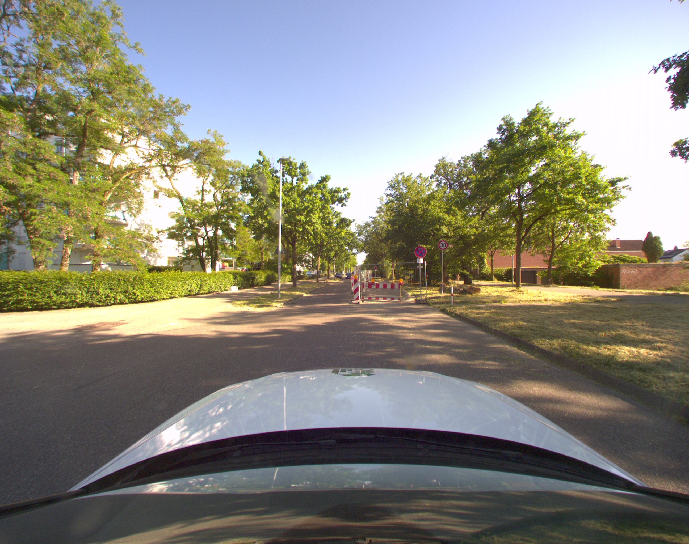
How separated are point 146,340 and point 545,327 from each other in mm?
9720

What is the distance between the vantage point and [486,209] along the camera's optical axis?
24083 mm

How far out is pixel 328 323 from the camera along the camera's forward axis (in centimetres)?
799

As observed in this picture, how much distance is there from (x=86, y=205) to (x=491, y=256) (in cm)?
3913

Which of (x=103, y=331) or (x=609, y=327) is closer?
(x=609, y=327)

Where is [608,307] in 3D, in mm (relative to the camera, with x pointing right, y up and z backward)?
(9399, -1330, -9338)

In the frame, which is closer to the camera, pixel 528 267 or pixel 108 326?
pixel 108 326

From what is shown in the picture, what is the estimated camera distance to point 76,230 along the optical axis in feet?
51.3

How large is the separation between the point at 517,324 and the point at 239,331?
7.35 metres

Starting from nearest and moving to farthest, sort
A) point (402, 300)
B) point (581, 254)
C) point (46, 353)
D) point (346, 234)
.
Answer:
1. point (46, 353)
2. point (402, 300)
3. point (581, 254)
4. point (346, 234)

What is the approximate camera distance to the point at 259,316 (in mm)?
9991

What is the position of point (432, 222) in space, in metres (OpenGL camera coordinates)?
(6.28, 3.54, -19.54)

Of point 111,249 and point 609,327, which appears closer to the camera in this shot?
point 609,327

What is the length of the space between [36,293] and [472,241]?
2487cm

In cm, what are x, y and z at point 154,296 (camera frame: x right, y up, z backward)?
(-996, -133, -1317)

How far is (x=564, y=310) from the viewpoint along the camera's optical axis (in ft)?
29.2

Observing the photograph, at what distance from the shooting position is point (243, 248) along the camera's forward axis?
5942 centimetres

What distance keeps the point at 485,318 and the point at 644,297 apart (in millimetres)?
12127

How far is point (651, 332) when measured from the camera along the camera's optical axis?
533cm

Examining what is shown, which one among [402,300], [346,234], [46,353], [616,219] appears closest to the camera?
[46,353]

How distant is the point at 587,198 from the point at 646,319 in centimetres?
876

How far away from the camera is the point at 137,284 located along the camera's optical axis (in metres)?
12.4

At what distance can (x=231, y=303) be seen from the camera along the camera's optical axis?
42.9ft
